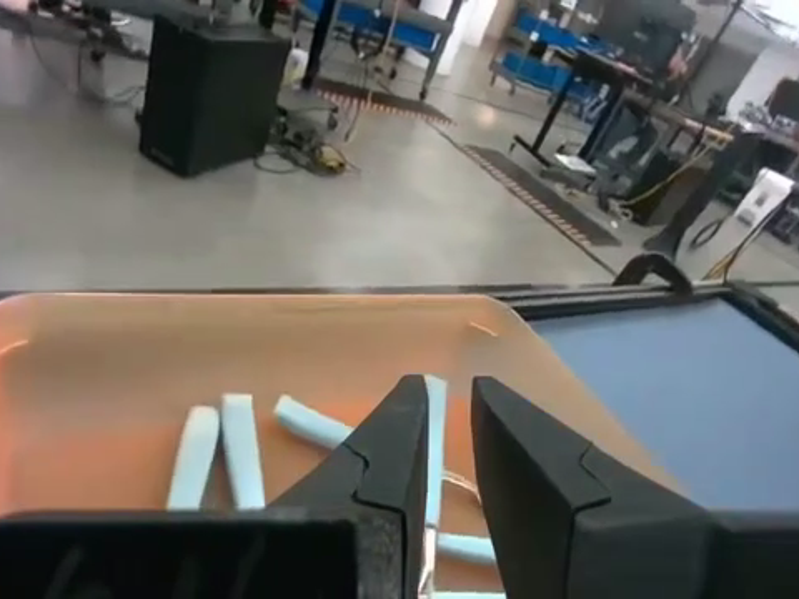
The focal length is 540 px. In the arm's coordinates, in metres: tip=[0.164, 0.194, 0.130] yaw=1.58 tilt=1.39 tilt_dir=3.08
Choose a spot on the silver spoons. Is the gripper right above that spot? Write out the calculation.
Silver spoons: pixel (243, 450)
Where the gripper would land: below the picture
Gap right in the picture ≈ -0.039 m
Gap up in the picture ≈ 0.088 m
Picture right, in the arm's axes = (cos(yaw), sin(yaw)) = (cos(1.58), sin(1.58)) = (-0.009, 1.000)
Picture up, in the arm's axes = (-sin(yaw), cos(yaw)) = (-1.000, -0.009)
Move = gap right × picture right + gap up × picture up = -0.039 × (-0.009, 1.000) + 0.088 × (-1.000, -0.009) = (-0.088, -0.040) m
Target = tip + move = (0.164, 0.194) + (-0.088, -0.040) = (0.076, 0.154) m
Distance to move = √((-0.088)² + (-0.040)²) = 0.097 m
Lined up (within 0.02 m)? 0.097 ≥ 0.02, so no
